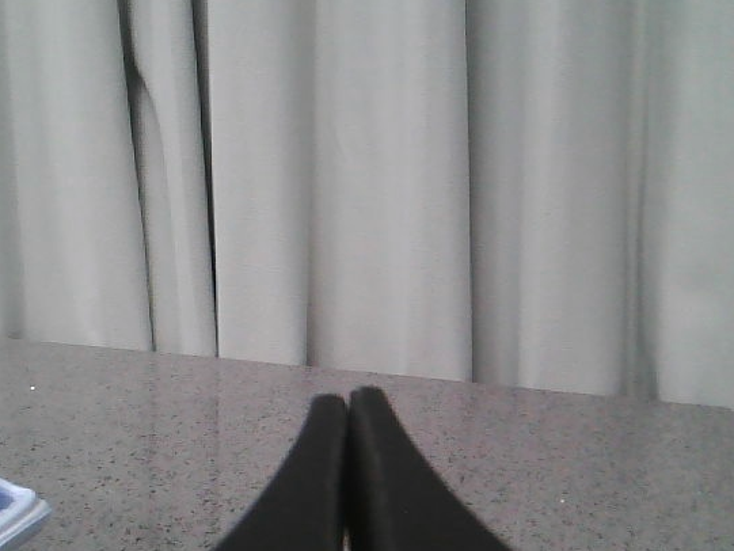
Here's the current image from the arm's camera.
the spot at (x=693, y=456) distance from lens (centimeters): 51
the spot at (x=345, y=314) minus the spot at (x=581, y=539) depth (centimeters): 28
the spot at (x=619, y=35) range from camera (centimeters): 59
the spot at (x=204, y=8) to the spot at (x=345, y=314) straight line (centimeters): 33
the spot at (x=204, y=8) range from camera (centimeters): 64
